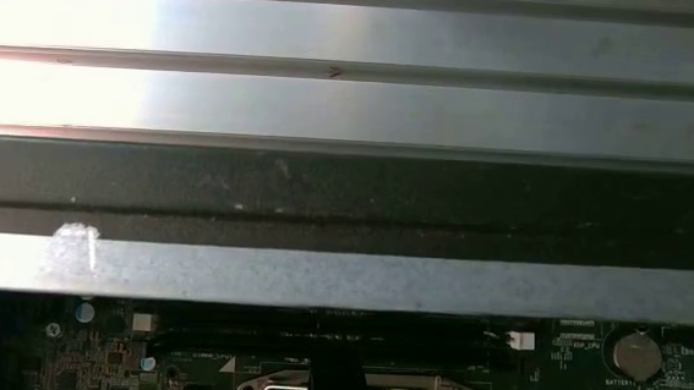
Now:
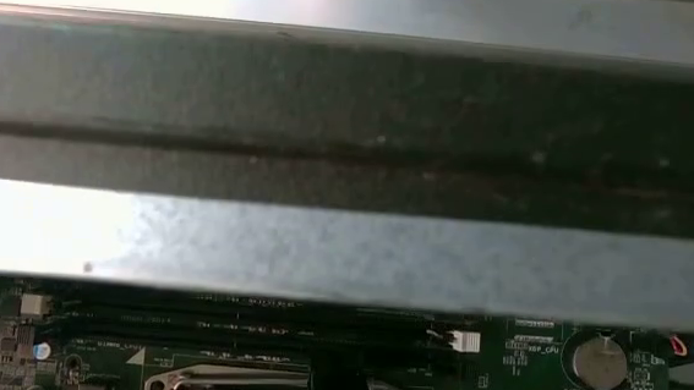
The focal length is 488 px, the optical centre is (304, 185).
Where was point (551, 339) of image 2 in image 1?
[592, 336]
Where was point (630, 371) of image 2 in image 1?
[664, 361]
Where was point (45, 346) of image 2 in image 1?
[151, 359]
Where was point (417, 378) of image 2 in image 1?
[476, 374]
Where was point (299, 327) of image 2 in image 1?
[370, 333]
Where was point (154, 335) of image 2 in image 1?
[242, 345]
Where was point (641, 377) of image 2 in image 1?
[674, 366]
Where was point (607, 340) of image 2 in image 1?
[642, 335]
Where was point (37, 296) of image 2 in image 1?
[147, 315]
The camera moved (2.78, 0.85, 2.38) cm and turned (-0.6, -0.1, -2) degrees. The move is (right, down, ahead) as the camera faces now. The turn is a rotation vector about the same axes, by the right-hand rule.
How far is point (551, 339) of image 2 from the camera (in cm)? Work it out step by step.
Same point in image 1: (592, 336)
Lens distortion: small
With the camera's turn undone = (592, 336) rotated by (0.6, 0.1, 2) degrees = (587, 341)
Parallax in x = 587 - 551 = 36 px
Pixels from centre = 587 - 304 = 283 px
Depth = (focal length * move right - pixels from centre * move ahead) / parallax = (488 * 2.78 - 283 * 2.38) / 36 = (1356.64 - 673.54) / 36 = 683.1 / 36 = 19.0 cm
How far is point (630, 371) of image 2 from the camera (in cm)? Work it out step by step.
Same point in image 1: (664, 361)
Lens distortion: small
With the camera's turn undone = (664, 361) rotated by (0.6, 0.1, 2) degrees = (658, 368)
Parallax in x = 658 - 630 = 28 px
Pixels from centre = 658 - 304 = 354 px
Depth = (focal length * move right - pixels from centre * move ahead) / parallax = (488 * 2.78 - 354 * 2.38) / 28 = (1356.64 - 842.52) / 28 = 514.12 / 28 = 18.4 cm
